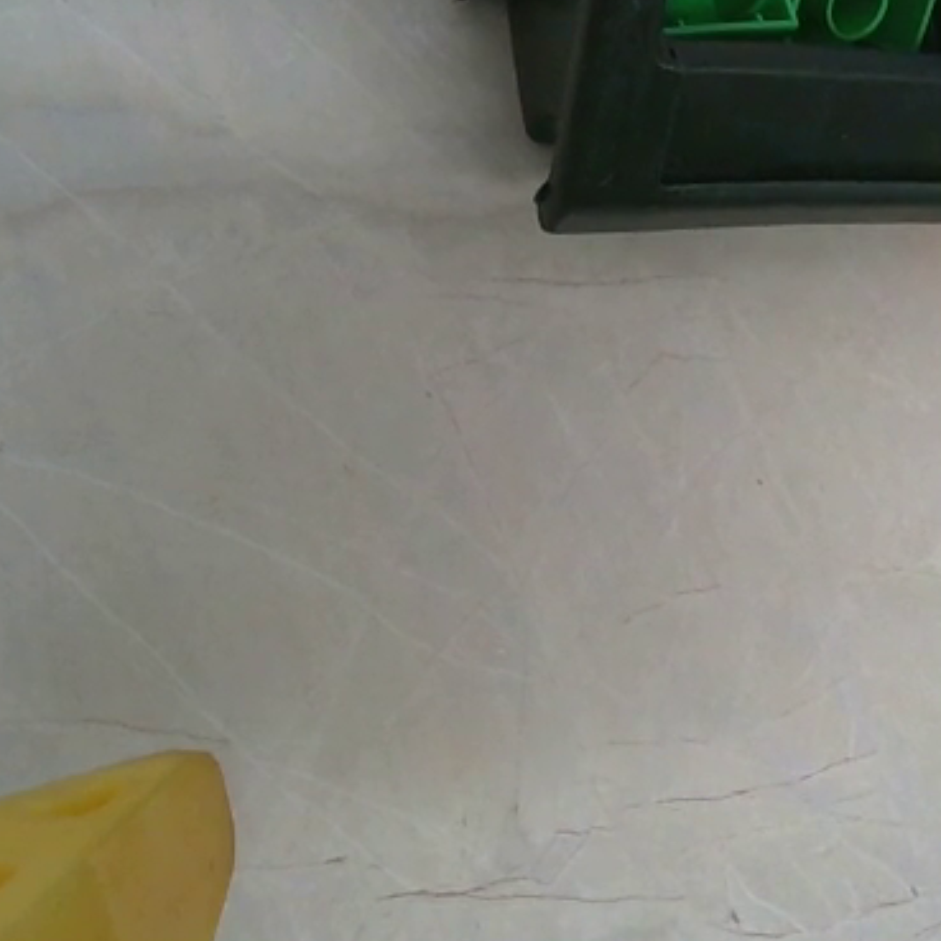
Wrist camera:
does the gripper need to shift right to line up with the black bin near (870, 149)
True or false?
true
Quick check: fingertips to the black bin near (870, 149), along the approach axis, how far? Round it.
0.10 metres
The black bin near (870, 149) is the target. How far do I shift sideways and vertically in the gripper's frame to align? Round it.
0.04 metres to the right, then 0.04 metres up
